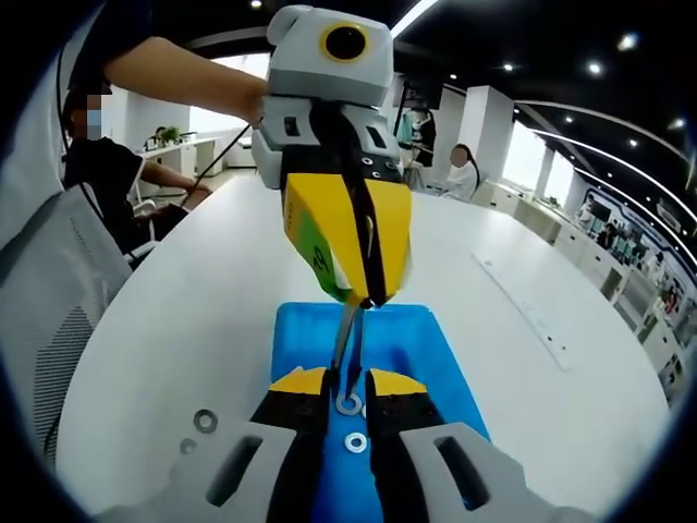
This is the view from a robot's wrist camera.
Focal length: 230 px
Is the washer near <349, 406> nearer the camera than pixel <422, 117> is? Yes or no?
Yes.
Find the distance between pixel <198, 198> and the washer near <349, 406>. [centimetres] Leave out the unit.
94.5
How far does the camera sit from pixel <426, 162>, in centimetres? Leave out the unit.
222.3
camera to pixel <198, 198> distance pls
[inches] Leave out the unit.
29.8
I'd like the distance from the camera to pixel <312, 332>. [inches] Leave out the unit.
6.9
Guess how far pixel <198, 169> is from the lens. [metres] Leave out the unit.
3.118
